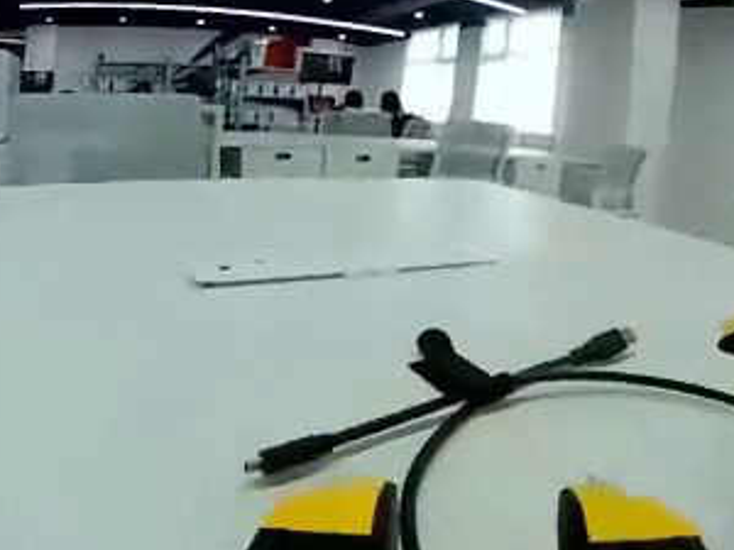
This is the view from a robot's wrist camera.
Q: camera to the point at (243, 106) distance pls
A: 5.70 m
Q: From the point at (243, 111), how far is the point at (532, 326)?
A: 5.88 m
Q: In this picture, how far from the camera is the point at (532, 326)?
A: 0.35 m
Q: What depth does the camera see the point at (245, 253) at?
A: 0.49 m
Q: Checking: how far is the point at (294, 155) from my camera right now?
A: 2.38 m
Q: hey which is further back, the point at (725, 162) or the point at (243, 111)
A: The point at (243, 111)
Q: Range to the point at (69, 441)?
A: 0.19 m
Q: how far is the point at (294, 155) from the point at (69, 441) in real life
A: 2.29 m
